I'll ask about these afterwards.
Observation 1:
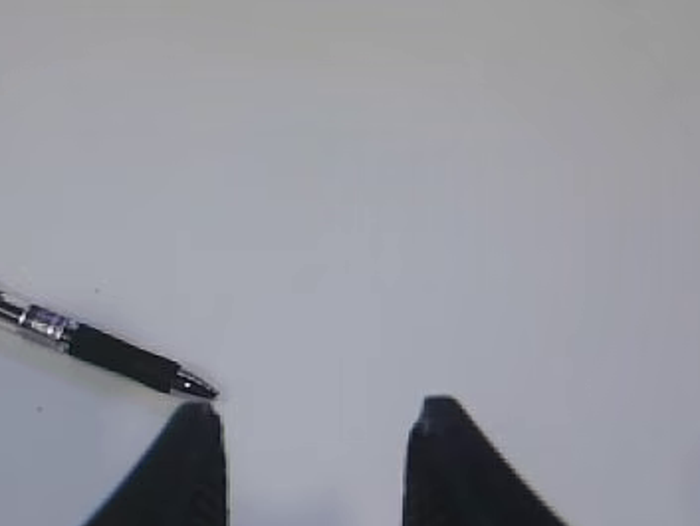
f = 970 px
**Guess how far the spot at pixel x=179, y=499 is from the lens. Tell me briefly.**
About 9.2 centimeters from the camera.

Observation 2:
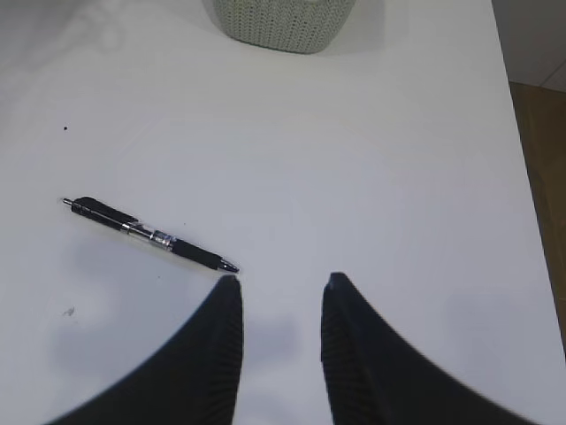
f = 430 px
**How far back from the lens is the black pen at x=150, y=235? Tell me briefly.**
Depth: 33.8 centimeters.

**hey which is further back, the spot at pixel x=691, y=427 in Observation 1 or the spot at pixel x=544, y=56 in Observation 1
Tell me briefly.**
The more distant is the spot at pixel x=544, y=56 in Observation 1.

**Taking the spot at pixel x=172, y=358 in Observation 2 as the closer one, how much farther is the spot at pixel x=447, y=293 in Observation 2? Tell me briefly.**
by 28.9 centimeters

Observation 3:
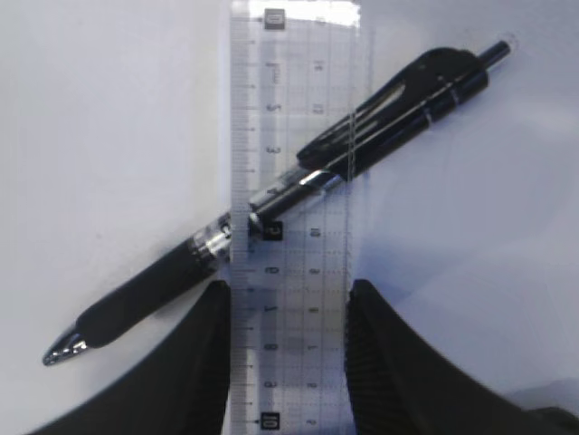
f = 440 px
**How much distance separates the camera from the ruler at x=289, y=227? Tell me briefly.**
It's roughly 11.2 centimeters from the lens.

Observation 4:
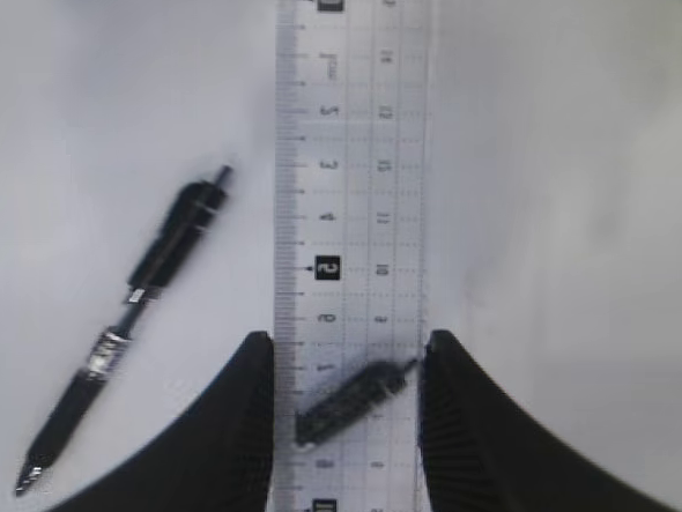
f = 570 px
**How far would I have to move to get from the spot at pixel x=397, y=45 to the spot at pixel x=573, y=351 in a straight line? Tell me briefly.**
17.5 centimeters

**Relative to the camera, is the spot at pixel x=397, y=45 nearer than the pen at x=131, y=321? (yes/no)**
yes

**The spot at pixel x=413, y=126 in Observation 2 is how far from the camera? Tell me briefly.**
44.6 centimeters.

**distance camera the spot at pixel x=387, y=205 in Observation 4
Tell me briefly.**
About 11.6 centimeters.

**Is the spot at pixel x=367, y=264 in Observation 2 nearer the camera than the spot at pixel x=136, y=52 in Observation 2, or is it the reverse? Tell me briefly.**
That would be the spot at pixel x=367, y=264 in Observation 2.

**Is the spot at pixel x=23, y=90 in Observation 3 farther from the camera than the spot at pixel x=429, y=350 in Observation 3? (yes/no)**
yes

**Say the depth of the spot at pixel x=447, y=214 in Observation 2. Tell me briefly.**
Looks like 40.3 centimeters.

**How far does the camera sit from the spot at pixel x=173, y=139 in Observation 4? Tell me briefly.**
Depth: 22.0 centimeters.

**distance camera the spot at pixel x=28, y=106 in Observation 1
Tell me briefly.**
That's 38.1 centimeters.

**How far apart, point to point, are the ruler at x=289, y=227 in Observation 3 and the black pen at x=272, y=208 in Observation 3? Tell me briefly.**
Approximately 0.6 centimeters.

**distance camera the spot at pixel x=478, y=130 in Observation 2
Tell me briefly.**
Depth: 45.8 centimeters.

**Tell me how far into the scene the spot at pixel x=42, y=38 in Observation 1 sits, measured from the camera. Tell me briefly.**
About 39.5 centimeters from the camera.

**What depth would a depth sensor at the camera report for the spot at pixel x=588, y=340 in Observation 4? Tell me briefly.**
I'd say 24.1 centimeters.

